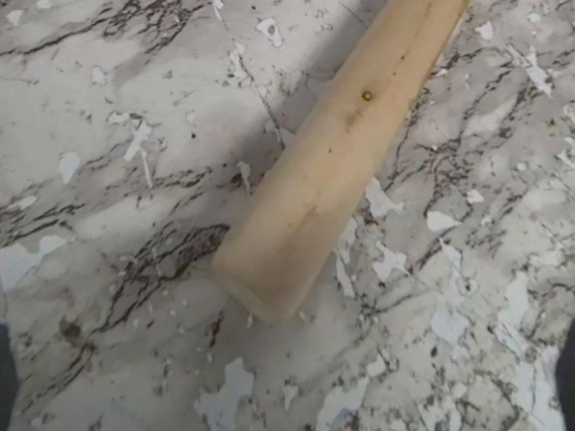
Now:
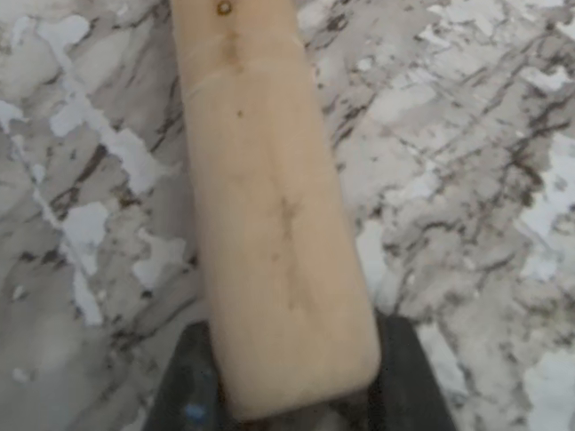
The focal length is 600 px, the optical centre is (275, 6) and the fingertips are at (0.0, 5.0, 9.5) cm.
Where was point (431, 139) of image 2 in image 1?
[561, 229]
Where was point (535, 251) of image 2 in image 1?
out of view
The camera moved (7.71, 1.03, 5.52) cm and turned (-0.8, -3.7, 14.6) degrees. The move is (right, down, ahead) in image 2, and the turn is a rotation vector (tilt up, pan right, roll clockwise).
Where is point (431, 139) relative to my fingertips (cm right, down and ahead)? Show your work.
Match in image 1: (561, 229)
Lens distortion: small
With the camera's turn undone = (561, 229) rotated by (0.8, 3.7, -14.6) degrees = (657, 141)
Shift in x = 657 − 431 = 226 px
Pixels from centre = 657 − 275 = 382 px
Depth = (focal length × move right − pixels from centre × move ahead) ÷ shift = (600 × 7.71 − 382 × 5.52) ÷ 226 = (4626 − 2108.64) ÷ 226 = 2517.36 ÷ 226 = 11.1 cm
Right of the camera ≈ 2.9 cm
Down from the camera ≈ 2.3 cm
Offset = (right, down, depth) − fingertips = (2.9, 2.3, 11.1) − (0.0, 5.0, 9.5) = (2.9, -2.7, 1.6) cm
Between the fingers? no
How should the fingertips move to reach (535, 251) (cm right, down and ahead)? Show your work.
Match in image 1: out of view, so can't triangulate
Depth by eye ≈ 10.5 cm
Right of the camera ≈ 4.5 cm
Down from the camera ≈ 4.0 cm
Offset = (right, down, depth) − fingertips = (4.5, 4.0, 10.5) − (0.0, 5.0, 9.5) = (4.5, -1.0, 1.0) cm
Between the fingers? maybe
